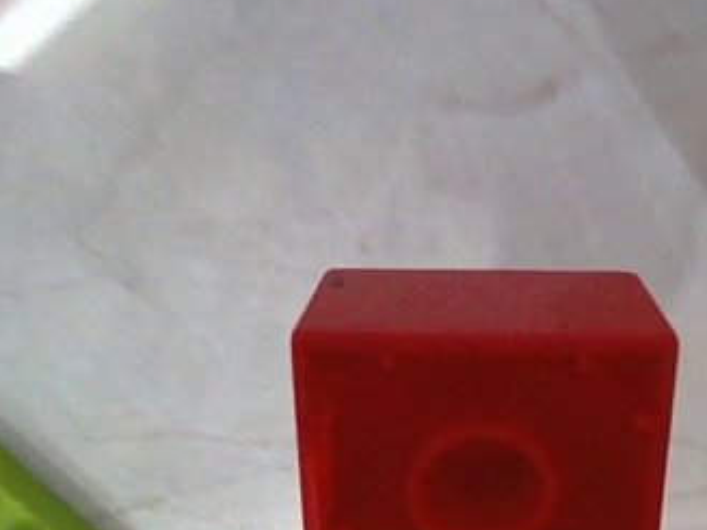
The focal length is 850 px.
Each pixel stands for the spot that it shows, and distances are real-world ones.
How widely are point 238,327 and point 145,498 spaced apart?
43mm

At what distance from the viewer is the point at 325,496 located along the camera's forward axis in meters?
0.073

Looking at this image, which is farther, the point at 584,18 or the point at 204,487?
the point at 204,487

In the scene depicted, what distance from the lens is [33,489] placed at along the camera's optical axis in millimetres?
184

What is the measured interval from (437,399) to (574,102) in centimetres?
9.8

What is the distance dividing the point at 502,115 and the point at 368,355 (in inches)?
3.80

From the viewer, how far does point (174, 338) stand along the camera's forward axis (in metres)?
0.177

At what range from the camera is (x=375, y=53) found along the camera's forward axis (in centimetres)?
15.9

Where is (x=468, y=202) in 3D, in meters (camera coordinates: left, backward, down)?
(-0.022, -0.159, -0.012)

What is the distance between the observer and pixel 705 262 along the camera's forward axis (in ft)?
0.496

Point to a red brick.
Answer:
(483,509)

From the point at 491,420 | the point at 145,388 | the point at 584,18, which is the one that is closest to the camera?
the point at 491,420

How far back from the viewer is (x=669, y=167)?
0.150m

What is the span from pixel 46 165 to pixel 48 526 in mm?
73

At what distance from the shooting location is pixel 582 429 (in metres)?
0.069

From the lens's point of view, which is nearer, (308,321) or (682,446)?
(308,321)

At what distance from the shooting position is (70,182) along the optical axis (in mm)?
176

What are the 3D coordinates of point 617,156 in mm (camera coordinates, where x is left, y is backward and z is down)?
(-48, -152, -20)
